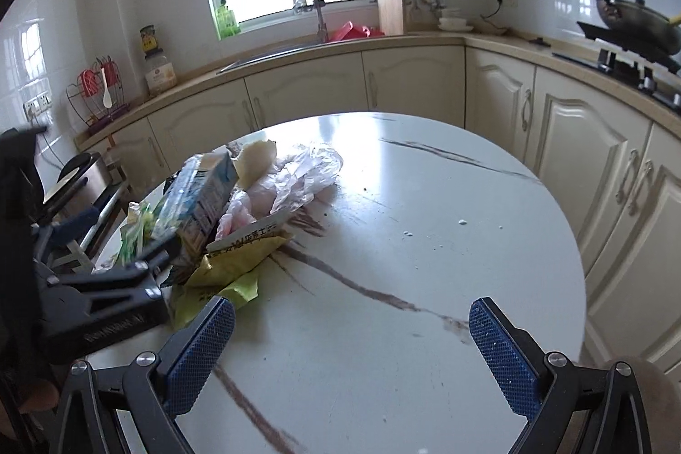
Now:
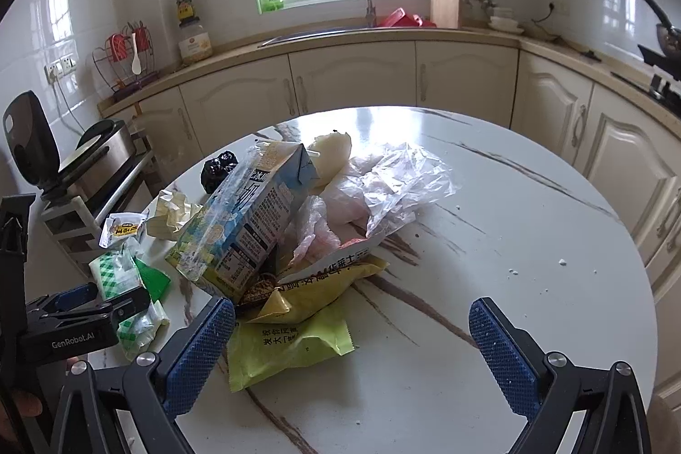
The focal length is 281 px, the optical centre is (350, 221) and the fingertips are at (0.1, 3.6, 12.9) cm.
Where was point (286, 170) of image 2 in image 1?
[218, 169]
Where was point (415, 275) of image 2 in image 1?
[320, 244]
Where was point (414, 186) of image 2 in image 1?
[312, 173]
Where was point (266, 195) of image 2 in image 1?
[204, 189]
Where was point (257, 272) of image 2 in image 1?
[198, 251]
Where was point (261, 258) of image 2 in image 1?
[201, 240]
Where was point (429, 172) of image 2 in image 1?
[324, 160]
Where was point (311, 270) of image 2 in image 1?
[229, 240]
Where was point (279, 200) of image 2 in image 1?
[214, 193]
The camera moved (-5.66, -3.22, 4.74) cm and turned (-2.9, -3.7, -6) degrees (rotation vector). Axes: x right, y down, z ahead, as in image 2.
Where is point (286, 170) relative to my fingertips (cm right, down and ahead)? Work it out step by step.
In image 1: (218, 169)
Lens distortion: too large to triangulate
Depth ~ 17.3 cm
Right of the camera = (x - centre x) * depth / focal length = (286 - 350) * 17.3 / 281 = -3.9 cm
Down from the camera = (y - centre y) * depth / focal length = (170 - 221) * 17.3 / 281 = -3.1 cm
Offset = (right, down, depth) - fingertips = (-3.9, -3.1, 17.3) - (0.1, 3.6, 12.9) = (-4.0, -6.7, 4.4) cm
If I closed now, would that point be between the fingertips? no
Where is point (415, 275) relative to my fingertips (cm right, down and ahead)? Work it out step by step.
In image 1: (320, 244)
Lens distortion: small
Corrected for the turn = (320, 244) rotated by (2.9, 3.7, 6) degrees = (337, 227)
Shift in x = 337 - 415 = -78 px
Pixels from centre = 337 - 350 = -13 px
Depth = (focal length * move right - pixels from centre * move ahead) / shift = (281 * (-5.66) - (-13) * 4.74) / (-78) = (-1590.46 - (-61.62)) / (-78) = -1528.84 / (-78) = 19.6 cm
Right of the camera ~ 4.7 cm
Down from the camera ~ 4.0 cm
Offset = (right, down, depth) - fingertips = (4.7, 4.0, 19.6) - (0.1, 3.6, 12.9) = (4.6, 0.4, 6.7) cm
If I closed now, would that point be between the fingertips? no
